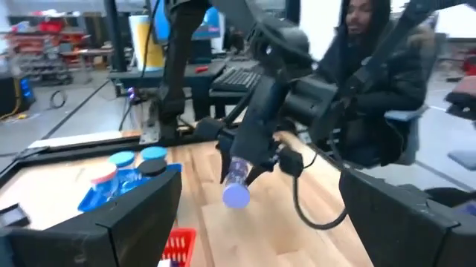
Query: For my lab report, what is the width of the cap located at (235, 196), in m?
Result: 0.044 m
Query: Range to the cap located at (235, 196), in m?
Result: 0.396 m
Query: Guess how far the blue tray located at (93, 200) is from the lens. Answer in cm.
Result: 37.7 cm
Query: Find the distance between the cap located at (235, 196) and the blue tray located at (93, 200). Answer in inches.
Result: 8.9 in
